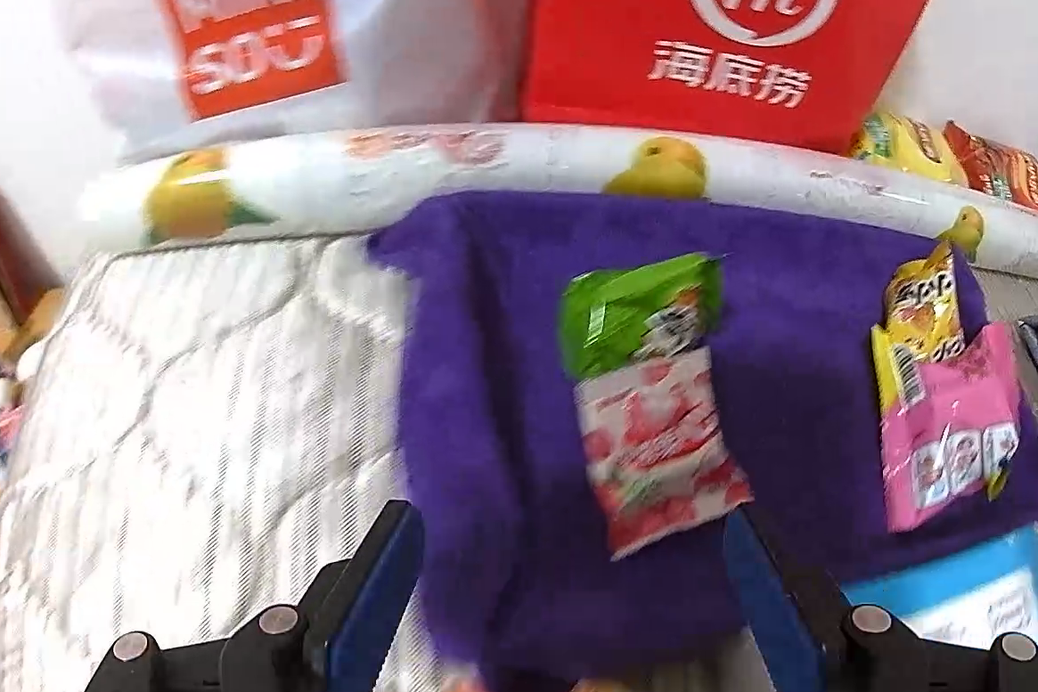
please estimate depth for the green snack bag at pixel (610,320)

22.0 cm

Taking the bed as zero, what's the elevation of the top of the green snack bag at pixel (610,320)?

7.0 cm

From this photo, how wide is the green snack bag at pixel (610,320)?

3.7 cm

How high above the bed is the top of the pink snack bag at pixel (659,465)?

6.7 cm

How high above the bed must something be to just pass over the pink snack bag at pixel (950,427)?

6.5 cm

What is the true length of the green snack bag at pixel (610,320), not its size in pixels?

7.2 cm

